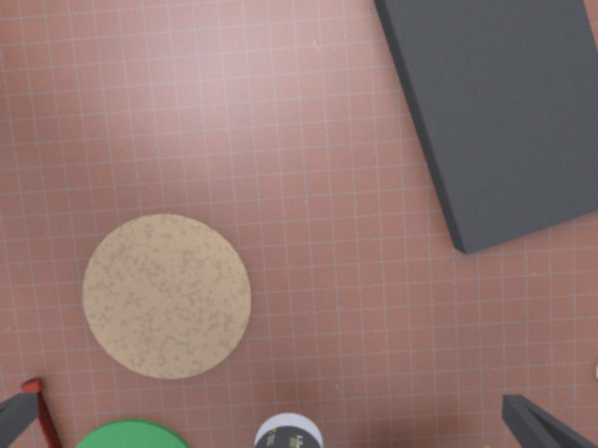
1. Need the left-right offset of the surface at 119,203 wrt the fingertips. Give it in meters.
0.107m left
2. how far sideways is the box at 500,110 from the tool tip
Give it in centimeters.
11.2cm right
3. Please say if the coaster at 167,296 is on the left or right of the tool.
left
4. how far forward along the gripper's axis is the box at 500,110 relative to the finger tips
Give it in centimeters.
about 16.8cm
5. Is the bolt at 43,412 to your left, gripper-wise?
yes
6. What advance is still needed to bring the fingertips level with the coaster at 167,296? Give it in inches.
about 7.3in
